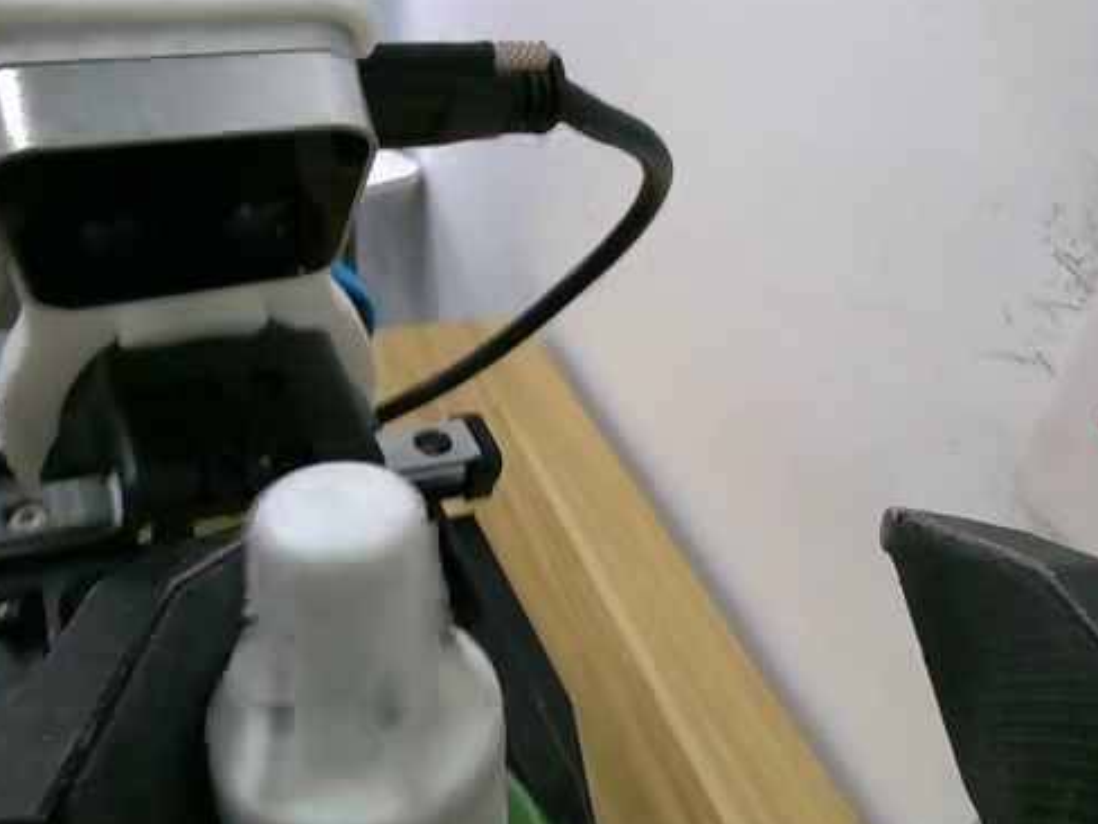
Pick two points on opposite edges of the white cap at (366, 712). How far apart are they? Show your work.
Actual size ≈ 2.6 cm
Opposite edges: (207, 732), (499, 696)
Apparent size = sqrt((499 - 207)^2 + (732 - 696)^2) = 294 px
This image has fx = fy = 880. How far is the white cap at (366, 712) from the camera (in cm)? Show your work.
Depth = focal length * actual size / apparent size = 880 * 2.6 / 294 = 7.8 cm
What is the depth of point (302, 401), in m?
0.131
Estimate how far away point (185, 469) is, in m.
0.120
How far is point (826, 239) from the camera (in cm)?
32.2
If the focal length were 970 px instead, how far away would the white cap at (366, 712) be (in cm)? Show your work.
Depth = focal length * actual size / apparent size = 970 * 2.6 / 294 = 8.6 cm
